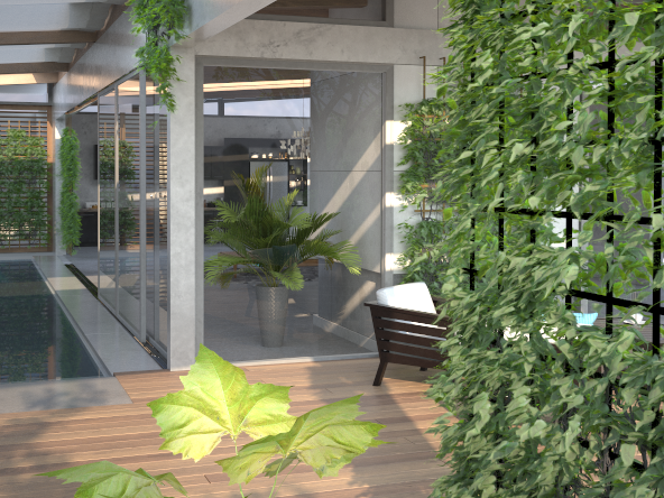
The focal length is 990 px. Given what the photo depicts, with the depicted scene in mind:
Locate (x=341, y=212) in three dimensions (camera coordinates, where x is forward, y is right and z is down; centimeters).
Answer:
(888, 9, -33)

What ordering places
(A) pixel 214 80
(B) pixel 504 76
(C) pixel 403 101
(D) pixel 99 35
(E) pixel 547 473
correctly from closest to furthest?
(E) pixel 547 473 → (B) pixel 504 76 → (A) pixel 214 80 → (C) pixel 403 101 → (D) pixel 99 35

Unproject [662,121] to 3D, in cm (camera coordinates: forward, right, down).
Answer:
(237, 79, -31)

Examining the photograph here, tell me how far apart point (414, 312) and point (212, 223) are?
2008 millimetres

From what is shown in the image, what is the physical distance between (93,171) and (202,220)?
15097 millimetres

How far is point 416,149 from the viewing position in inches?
349

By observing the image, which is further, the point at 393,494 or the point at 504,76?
the point at 393,494

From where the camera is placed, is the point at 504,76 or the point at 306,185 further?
the point at 306,185

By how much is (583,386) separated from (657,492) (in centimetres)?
36

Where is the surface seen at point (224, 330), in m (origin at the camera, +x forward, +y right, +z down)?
(8.60, -0.92, 0.69)

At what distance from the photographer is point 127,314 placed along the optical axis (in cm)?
1083

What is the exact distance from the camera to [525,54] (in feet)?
9.55

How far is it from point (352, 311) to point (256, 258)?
1027mm

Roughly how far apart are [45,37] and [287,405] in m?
13.0

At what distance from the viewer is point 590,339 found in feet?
8.97

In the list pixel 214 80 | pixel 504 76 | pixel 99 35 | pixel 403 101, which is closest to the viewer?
pixel 504 76

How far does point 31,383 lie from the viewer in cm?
798

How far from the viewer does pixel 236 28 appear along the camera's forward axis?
838 cm

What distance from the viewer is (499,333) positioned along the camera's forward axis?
3.29 m

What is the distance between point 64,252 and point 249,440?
14.9 metres

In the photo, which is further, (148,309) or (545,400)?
(148,309)

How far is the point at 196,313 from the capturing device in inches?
333

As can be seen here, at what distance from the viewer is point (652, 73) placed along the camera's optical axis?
2457mm
